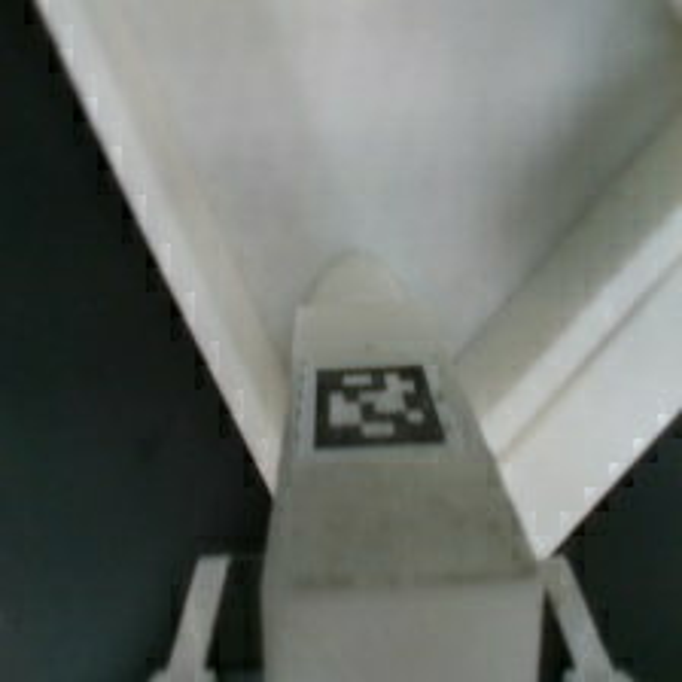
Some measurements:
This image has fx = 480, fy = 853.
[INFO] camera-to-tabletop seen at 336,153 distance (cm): 13.0
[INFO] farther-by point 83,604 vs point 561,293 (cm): 3.0
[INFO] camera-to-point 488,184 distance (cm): 13.4
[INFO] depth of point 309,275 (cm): 13.6
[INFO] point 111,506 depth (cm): 14.9
